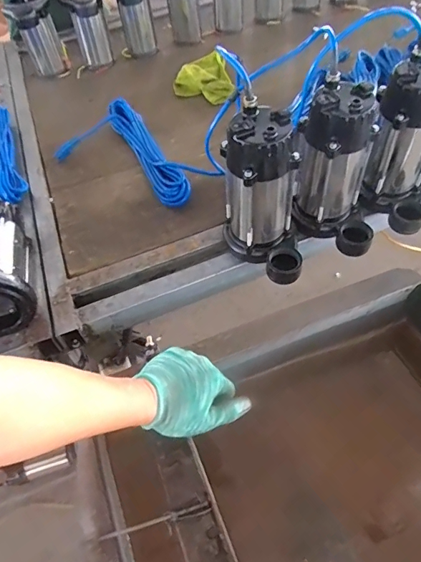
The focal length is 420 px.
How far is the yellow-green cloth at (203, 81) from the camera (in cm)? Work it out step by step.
Edges: (173, 84), (234, 84)
Real size ≈ 15.6 cm
Size in pixels = 234 − 173 = 61 px
Depth = focal length × real size ÷ size in pixels = 420 × 15.6 ÷ 61 = 107.4 cm
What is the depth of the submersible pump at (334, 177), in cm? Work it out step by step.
Edges: (348, 81), (341, 253)
Real size ≈ 26.4 cm
Size in pixels = √((348 − 341)² + (253 − 81)²) = 172 px
Depth = focal length × real size ÷ size in pixels = 420 × 26.4 ÷ 172 = 64.5 cm
